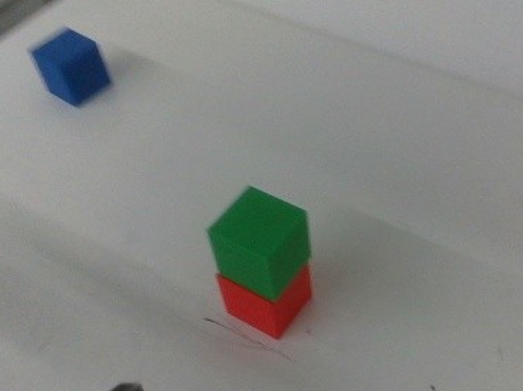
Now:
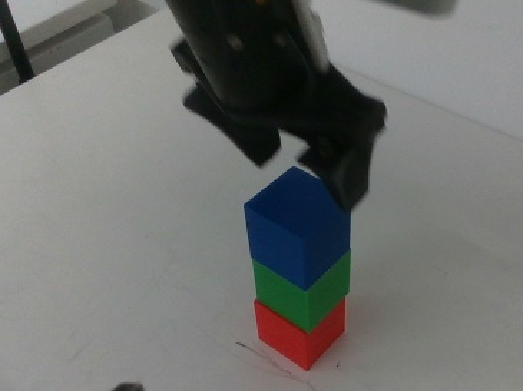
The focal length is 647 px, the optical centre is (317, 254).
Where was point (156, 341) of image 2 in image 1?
[122, 325]
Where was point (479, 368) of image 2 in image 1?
[449, 319]
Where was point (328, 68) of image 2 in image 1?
moved
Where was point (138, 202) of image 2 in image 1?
[89, 184]
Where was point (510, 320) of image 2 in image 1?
[476, 267]
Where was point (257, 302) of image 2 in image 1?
[219, 276]
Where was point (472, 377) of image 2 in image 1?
[442, 328]
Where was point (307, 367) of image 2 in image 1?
[277, 336]
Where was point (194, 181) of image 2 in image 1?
[144, 157]
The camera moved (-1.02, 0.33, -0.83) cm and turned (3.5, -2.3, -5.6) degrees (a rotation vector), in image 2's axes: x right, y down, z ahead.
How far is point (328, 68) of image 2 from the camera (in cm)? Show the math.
Match in image 1: it moved, so can't triangulate
Depth by eye: about 34.5 cm
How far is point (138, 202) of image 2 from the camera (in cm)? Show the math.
Match in image 1: (89, 184)
Lens distortion: small
Without the rotation = (89, 184) rotated by (-3.5, 2.3, 5.6) degrees = (125, 204)
Shift in x = 125 - 138 = -13 px
Pixels from centre = 125 - 317 = -192 px
Depth = (focal length * move right - pixels from centre * move ahead) / shift = (647 * (-1.02) - (-192) * (-0.83)) / (-13) = (-659.94 - 159.36) / (-13) = -819.3 / (-13) = 63.0 cm
